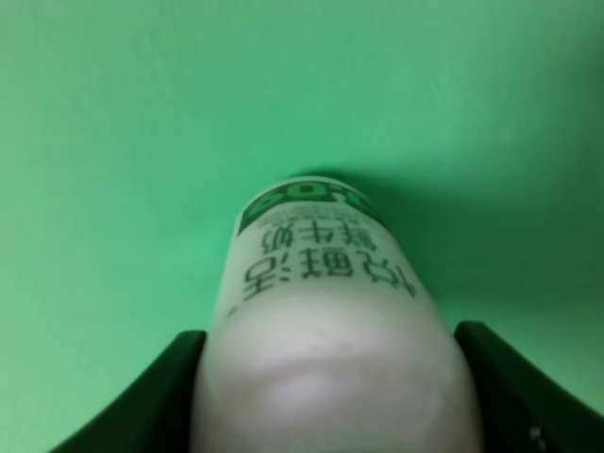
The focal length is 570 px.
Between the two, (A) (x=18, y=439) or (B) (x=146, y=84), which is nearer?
(B) (x=146, y=84)

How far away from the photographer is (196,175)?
0.220 meters

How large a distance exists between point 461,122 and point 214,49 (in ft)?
0.307

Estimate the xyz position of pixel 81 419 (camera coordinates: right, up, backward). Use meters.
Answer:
(-0.097, -0.086, -0.255)

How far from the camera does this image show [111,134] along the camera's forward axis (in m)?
0.215

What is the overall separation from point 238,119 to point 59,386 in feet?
0.461

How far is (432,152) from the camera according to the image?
217mm

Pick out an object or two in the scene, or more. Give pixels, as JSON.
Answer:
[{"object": "bottle", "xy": [330, 321]}]

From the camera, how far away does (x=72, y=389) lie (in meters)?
0.250

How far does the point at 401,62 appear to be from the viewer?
20.7cm

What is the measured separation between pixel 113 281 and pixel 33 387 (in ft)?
0.208

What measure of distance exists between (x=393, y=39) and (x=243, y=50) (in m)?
0.053

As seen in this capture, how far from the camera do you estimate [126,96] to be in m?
0.211

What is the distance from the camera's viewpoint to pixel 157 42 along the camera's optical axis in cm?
20.5

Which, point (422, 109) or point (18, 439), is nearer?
point (422, 109)

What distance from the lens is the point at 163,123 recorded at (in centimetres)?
21.4

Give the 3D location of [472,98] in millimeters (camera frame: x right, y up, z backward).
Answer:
(63, 46, -211)
